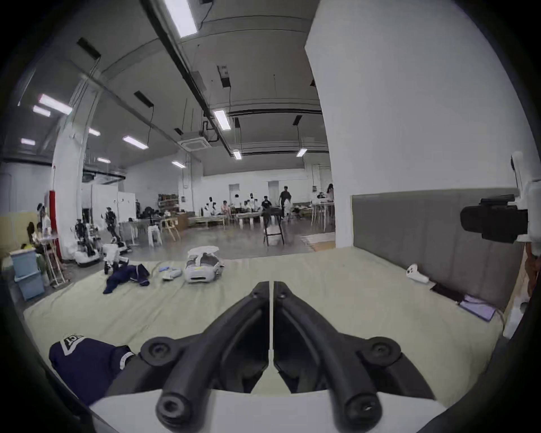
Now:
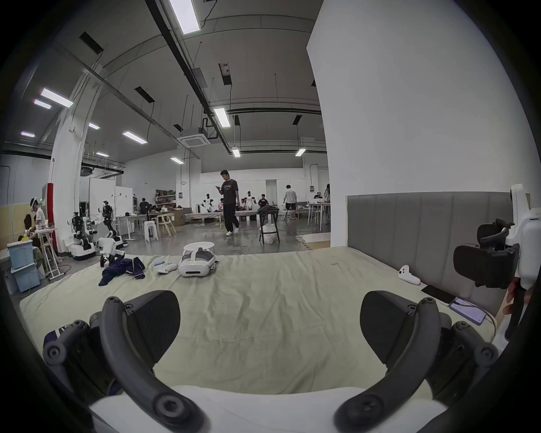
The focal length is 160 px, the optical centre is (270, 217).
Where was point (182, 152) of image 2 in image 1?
[183, 156]
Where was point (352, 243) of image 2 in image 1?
[358, 242]
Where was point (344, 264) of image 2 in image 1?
[351, 264]
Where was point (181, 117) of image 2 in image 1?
[181, 121]
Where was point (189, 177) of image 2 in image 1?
[191, 180]
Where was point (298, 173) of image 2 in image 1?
[300, 173]
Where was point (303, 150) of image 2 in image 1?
[305, 150]
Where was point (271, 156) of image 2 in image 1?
[273, 157]
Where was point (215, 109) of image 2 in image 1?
[214, 112]
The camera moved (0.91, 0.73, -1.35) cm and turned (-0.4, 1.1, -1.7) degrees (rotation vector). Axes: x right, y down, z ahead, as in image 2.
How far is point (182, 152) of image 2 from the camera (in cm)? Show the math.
Match in image 1: (183, 156)
Lens distortion: too large to triangulate
Depth: about 724.9 cm
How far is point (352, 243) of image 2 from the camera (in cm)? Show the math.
Match in image 1: (358, 242)
Lens distortion: too large to triangulate
Depth: about 106.2 cm
